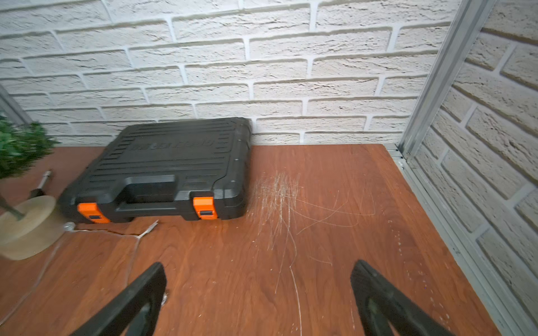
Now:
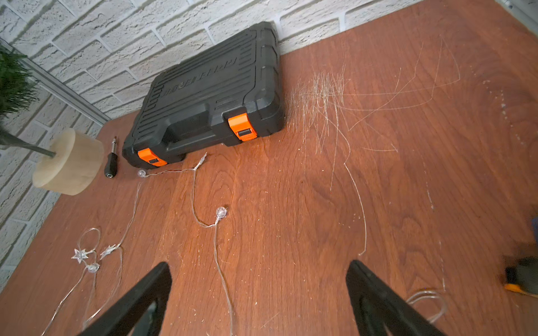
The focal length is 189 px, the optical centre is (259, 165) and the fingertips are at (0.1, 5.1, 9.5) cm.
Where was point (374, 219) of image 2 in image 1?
[309, 332]
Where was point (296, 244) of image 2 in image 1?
out of view
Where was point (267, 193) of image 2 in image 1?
[215, 283]
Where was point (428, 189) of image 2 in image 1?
[351, 308]
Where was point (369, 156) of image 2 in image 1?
[310, 264]
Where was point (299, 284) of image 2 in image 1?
out of view
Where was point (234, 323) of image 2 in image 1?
out of view
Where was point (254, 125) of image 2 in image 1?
[217, 209]
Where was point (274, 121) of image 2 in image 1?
[236, 210]
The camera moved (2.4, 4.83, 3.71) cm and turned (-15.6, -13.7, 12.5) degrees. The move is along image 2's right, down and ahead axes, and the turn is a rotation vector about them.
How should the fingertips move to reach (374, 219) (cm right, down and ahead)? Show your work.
Match in image 1: (309, 332)
Lens distortion: small, but non-square pixels can throw off triangulation
Estimated depth ~ 22.2 cm
Right of the camera ~ 13.6 cm
Down from the camera ~ 5.9 cm
From the fingertips = (right, down, depth) - fingertips = (13.6, 5.9, 22.2) - (0.1, 5.1, 9.5) = (13.5, 0.8, 12.7) cm
Between the fingers? no
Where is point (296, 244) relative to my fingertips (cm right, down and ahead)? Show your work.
Match in image 1: out of view, so can't triangulate
Estimated depth ~ 24.5 cm
Right of the camera ~ 4.9 cm
Down from the camera ~ 9.7 cm
From the fingertips = (right, down, depth) - fingertips = (4.9, 9.7, 24.5) - (0.1, 5.1, 9.5) = (4.8, 4.6, 15.0) cm
Between the fingers? no
